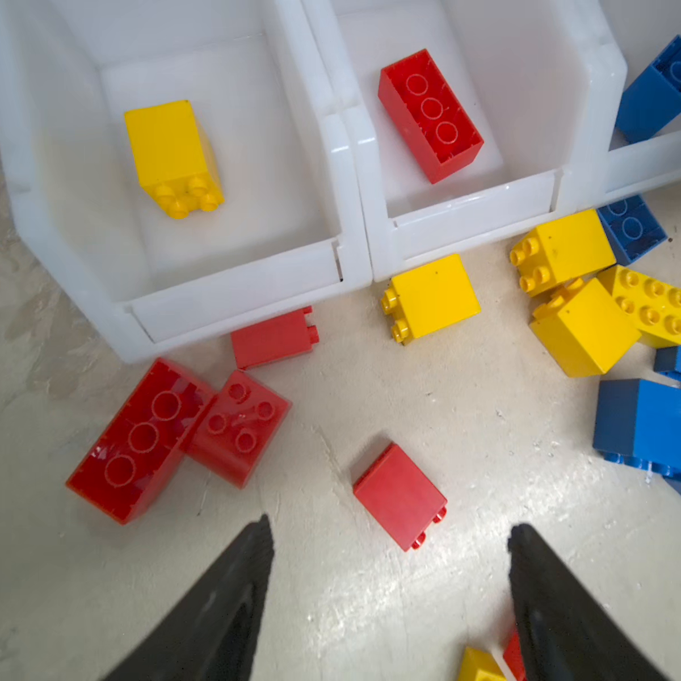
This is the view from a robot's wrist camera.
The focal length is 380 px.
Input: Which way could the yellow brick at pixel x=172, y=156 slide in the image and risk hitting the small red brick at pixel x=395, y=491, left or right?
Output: Right.
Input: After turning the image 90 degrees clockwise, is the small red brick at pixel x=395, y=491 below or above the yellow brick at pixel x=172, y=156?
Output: Below.
